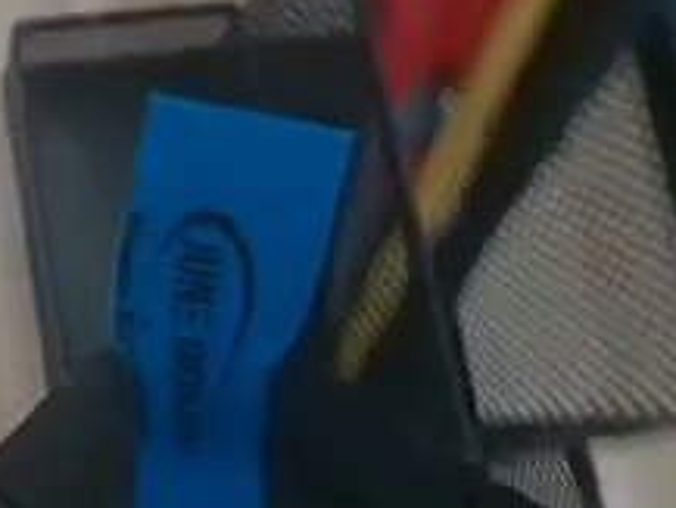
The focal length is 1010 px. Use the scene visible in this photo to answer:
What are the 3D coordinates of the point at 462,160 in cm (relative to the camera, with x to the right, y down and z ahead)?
(2.2, -1.8, 20.2)

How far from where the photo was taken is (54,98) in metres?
0.24

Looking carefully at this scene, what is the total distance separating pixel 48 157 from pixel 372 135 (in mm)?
86

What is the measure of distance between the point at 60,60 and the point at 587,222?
0.15 meters

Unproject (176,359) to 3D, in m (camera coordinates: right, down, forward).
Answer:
(-0.016, 0.011, 0.101)

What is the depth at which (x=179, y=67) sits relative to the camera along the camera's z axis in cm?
24.7

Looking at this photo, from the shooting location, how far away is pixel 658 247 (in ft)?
0.98

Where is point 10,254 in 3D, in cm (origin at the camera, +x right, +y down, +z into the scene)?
(-7.9, 0.0, 23.4)

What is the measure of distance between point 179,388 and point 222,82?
0.16m

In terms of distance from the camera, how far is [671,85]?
30.2 cm

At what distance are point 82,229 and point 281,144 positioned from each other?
0.480ft

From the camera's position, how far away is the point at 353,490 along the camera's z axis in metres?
0.08

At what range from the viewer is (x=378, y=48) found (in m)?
0.19

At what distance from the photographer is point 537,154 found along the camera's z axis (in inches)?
7.85

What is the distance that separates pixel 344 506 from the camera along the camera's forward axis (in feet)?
0.24

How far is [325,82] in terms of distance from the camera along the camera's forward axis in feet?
0.67
